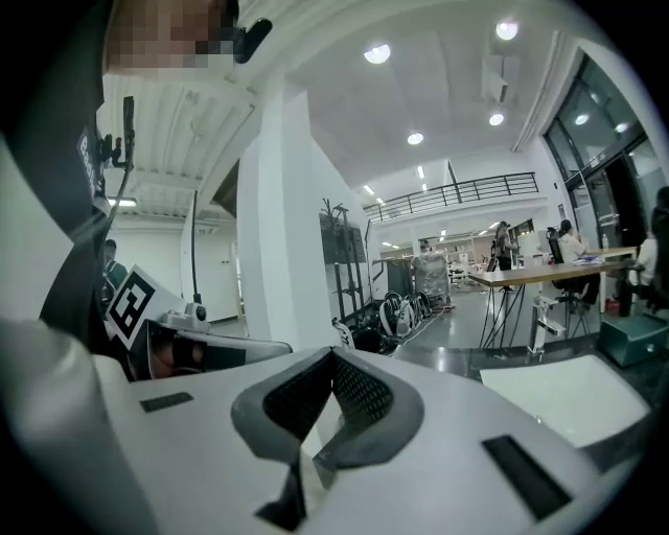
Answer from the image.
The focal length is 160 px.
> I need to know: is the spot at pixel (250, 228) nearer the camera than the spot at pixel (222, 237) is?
yes
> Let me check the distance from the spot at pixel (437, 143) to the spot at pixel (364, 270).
6.04 meters
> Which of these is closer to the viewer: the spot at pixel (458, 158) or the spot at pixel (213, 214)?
the spot at pixel (213, 214)
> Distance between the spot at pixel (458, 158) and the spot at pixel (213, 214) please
8.41 meters
